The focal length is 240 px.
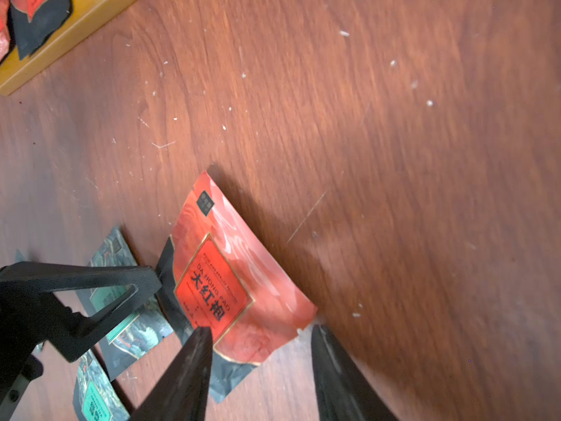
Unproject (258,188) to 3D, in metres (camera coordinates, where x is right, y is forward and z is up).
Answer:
(-0.010, 0.107, 0.010)

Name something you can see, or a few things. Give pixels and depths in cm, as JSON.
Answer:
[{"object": "red tea bag", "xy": [229, 284], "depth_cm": 10.9}]

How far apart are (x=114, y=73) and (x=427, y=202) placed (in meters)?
0.18

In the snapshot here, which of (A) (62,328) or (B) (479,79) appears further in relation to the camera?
(A) (62,328)

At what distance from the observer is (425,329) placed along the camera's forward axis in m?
0.09

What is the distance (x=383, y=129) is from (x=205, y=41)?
0.09m

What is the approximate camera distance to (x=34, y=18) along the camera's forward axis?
0.500 ft

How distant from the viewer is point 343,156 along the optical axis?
3.56 inches

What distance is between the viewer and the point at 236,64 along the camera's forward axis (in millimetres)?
105

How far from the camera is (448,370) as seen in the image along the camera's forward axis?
0.08 m

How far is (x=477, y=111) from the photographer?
7.4 cm

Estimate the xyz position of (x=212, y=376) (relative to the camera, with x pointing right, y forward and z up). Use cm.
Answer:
(-3.5, 11.9, -7.8)

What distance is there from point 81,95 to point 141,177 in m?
0.08

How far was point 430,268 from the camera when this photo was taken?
0.08 m

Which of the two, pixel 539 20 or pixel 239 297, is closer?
pixel 539 20

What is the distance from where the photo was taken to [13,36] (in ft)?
0.58

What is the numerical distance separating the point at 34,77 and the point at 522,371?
338mm

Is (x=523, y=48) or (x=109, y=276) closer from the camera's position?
(x=523, y=48)
